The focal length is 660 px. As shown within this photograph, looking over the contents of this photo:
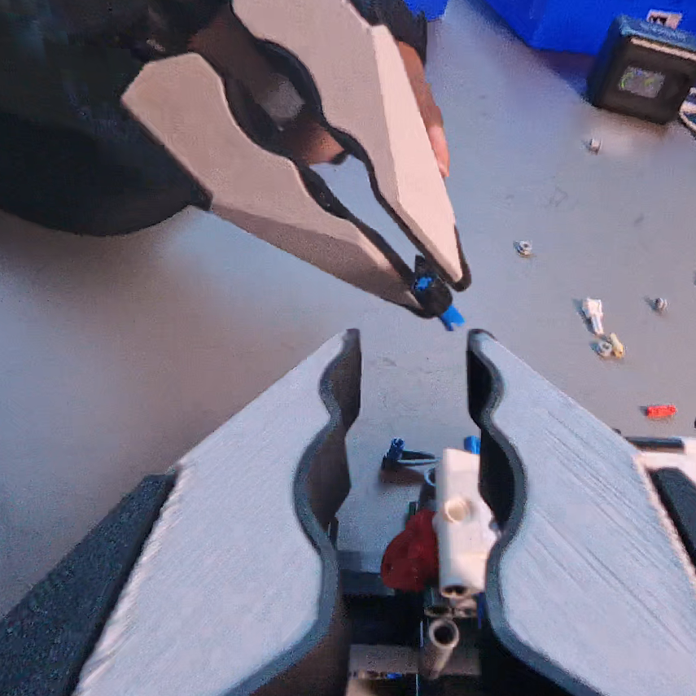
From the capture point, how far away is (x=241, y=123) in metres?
0.180

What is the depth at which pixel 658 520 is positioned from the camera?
8.1 cm

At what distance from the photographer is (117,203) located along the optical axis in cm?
33.2

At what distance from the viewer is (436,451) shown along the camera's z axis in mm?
266

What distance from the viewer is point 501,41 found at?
605mm

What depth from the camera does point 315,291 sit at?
32.5 cm

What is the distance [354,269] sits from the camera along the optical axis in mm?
167
